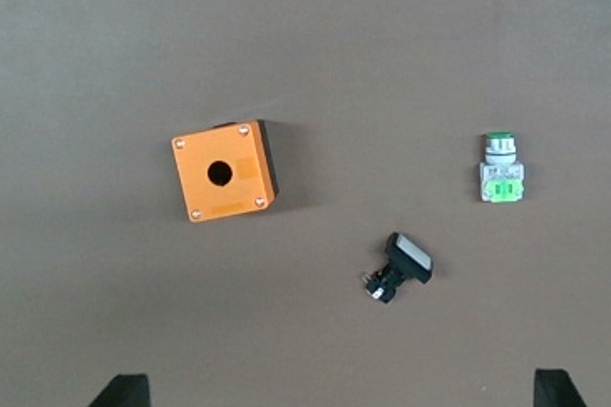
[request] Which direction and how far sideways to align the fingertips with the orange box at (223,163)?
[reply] 13.3 centimetres to the left
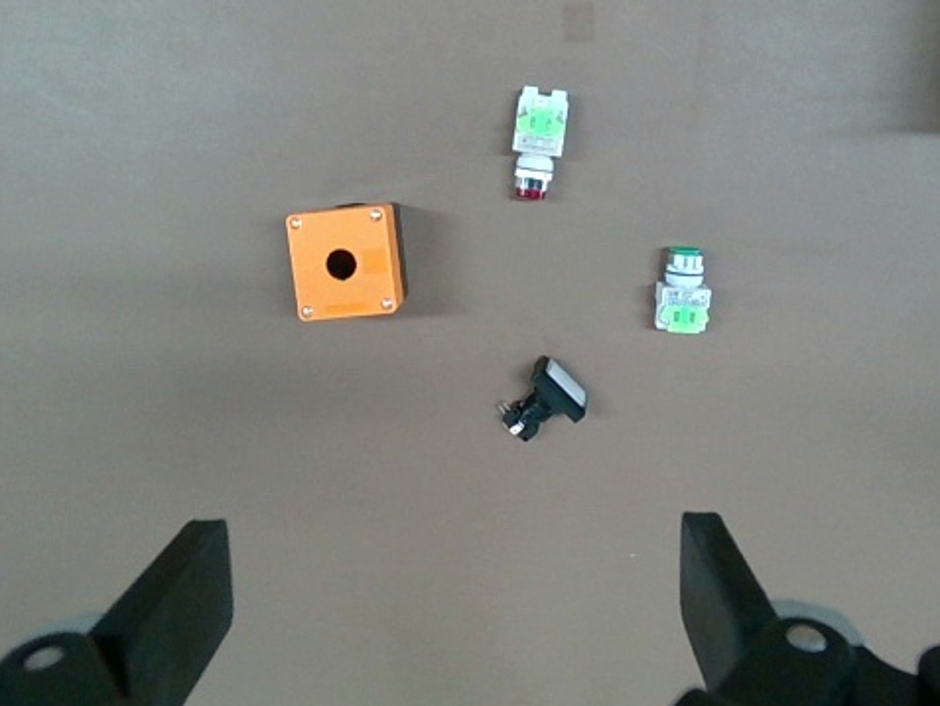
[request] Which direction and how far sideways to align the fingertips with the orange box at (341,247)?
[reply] 10.8 centimetres to the left
